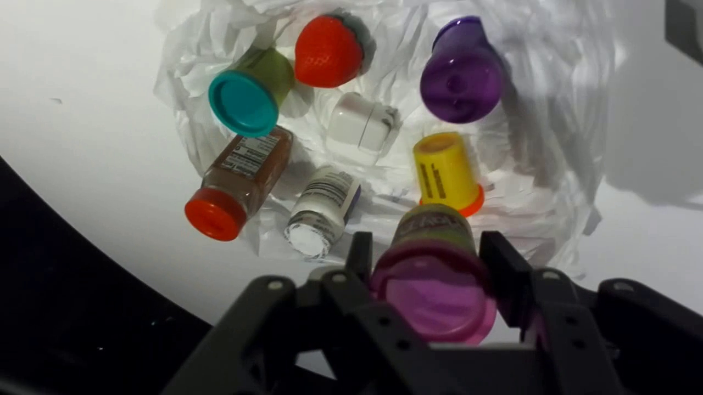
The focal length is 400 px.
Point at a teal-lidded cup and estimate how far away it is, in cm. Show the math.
Position in the image: (250, 88)
Opposite edges: (223, 123), (287, 59)
Apparent size = √((287 - 223)² + (123 - 59)²) = 91 px
Actual size ≈ 6.8 cm
Distance from the camera = focal length × actual size / apparent size = 400 × 6.8 / 91 = 29.9 cm
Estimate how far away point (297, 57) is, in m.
0.263
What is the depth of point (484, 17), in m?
0.213
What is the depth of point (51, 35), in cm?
36.7
